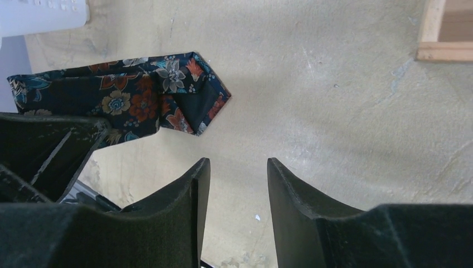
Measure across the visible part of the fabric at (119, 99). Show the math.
Actual size ≈ 7.4 cm
Edges: (115, 60), (125, 140)
Apparent size = √((125 − 115)² + (140 − 60)²) = 81 px
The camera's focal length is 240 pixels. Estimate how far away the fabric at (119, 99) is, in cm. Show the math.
Depth = focal length × actual size / apparent size = 240 × 7.4 / 81 = 21.9 cm
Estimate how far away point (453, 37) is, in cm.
12.1
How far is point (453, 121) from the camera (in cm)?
13.2
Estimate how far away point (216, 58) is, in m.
0.217
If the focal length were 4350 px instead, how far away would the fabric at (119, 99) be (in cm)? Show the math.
Depth = focal length × actual size / apparent size = 4350 × 7.4 / 81 = 397.4 cm
